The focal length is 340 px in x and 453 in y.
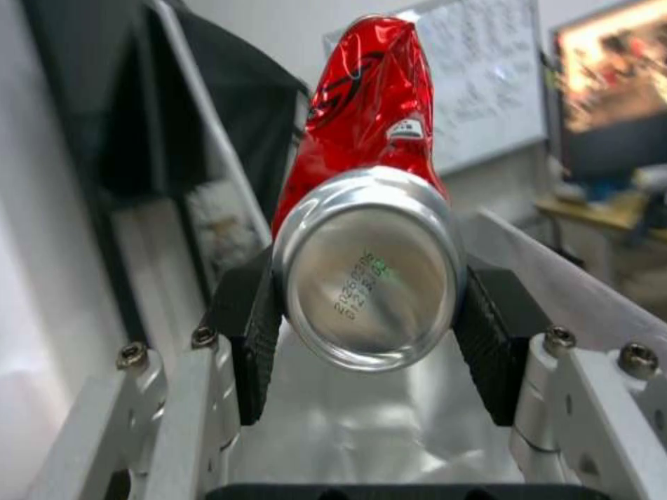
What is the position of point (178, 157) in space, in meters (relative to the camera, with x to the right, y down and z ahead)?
(-0.505, -0.227, 1.112)

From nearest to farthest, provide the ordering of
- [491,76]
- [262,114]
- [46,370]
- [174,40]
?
[46,370] → [174,40] → [262,114] → [491,76]

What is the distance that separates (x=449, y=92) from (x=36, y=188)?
91.91 inches

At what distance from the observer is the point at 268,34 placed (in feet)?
7.784

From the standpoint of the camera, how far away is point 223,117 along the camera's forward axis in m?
1.113

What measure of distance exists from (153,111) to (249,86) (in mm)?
304

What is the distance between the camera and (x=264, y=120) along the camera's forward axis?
120.2cm

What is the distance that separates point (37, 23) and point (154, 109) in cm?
33.9

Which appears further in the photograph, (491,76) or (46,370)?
(491,76)

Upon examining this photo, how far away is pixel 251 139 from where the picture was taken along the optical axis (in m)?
1.183

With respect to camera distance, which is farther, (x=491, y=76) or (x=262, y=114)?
(x=491, y=76)

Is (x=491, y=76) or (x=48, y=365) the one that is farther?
(x=491, y=76)

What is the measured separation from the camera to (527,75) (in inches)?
96.05

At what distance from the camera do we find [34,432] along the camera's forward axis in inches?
27.58

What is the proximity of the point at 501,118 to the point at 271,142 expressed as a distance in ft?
6.447

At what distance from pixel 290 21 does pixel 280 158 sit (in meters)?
1.457

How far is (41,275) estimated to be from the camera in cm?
71.3

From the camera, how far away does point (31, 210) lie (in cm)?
71.2

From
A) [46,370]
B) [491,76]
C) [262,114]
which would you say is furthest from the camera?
[491,76]

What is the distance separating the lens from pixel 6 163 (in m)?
0.677

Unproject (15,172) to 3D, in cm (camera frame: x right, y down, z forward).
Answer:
(-64.3, -11.7, 68.8)

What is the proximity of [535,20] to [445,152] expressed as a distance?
3.006 feet

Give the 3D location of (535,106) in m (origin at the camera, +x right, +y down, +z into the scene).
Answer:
(1.497, -0.796, 2.498)
